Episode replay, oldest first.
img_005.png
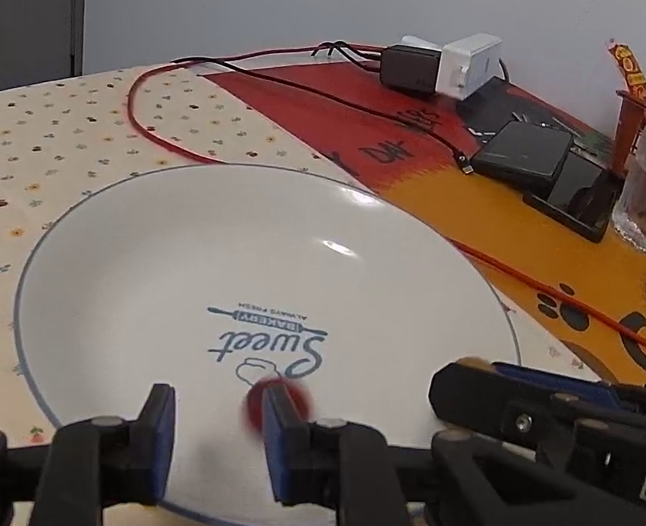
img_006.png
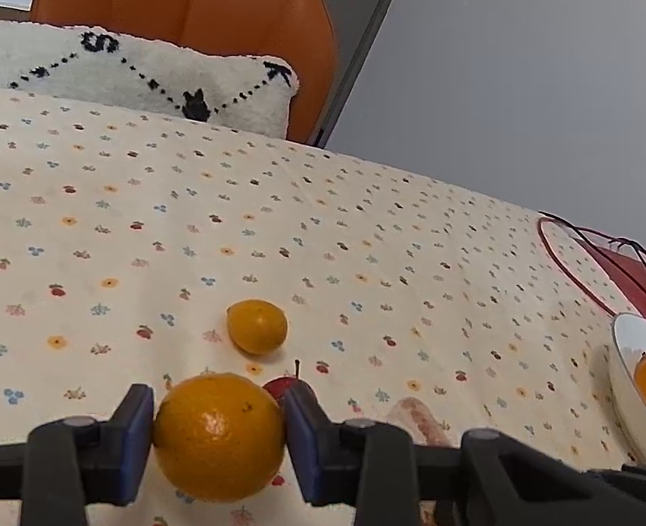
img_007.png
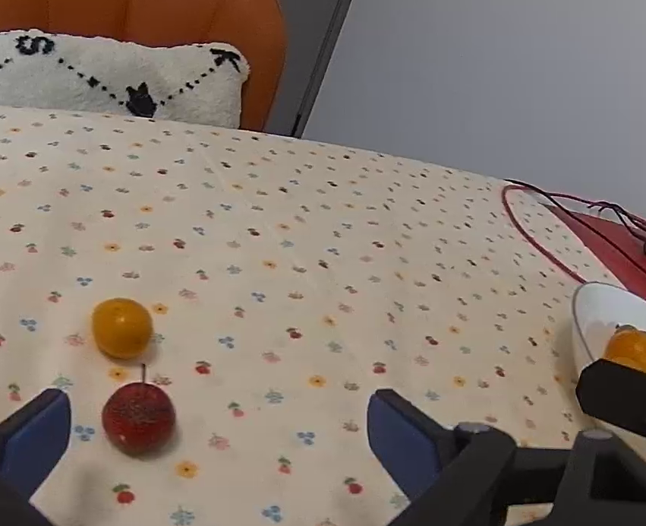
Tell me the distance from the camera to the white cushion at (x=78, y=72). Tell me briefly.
62.0 centimeters, roughly.

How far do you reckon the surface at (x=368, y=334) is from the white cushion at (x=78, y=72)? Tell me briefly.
Around 53.1 centimeters, point to point.

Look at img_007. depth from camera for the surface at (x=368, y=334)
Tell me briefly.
It's about 29.5 centimeters away.

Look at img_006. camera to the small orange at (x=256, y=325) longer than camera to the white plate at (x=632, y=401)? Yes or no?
No

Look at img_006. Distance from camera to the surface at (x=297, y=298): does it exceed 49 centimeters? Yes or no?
No

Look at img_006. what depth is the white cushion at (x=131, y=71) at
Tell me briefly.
The depth is 64.9 centimeters.

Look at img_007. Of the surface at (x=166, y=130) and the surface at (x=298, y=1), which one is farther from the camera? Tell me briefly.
The surface at (x=298, y=1) is further away.

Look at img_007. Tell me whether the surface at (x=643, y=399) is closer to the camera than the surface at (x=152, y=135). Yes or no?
Yes

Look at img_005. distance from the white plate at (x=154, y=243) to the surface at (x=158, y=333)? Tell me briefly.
Best guess: 4.8 centimeters.

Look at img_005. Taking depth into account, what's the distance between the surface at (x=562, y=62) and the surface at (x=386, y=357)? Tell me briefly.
Roughly 64.9 centimeters.

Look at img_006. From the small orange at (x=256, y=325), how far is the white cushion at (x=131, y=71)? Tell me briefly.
Roughly 52.9 centimeters in a straight line.

